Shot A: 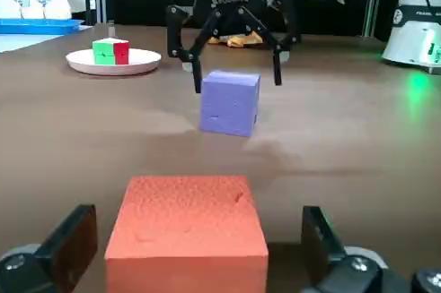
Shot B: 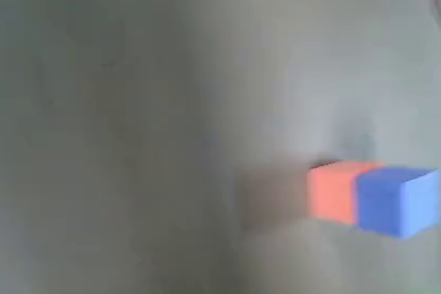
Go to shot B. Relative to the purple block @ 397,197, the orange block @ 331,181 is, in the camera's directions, 0.044m left, 0.020m up and 0.070m forward.
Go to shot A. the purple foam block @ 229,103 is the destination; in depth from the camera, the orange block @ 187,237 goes farther
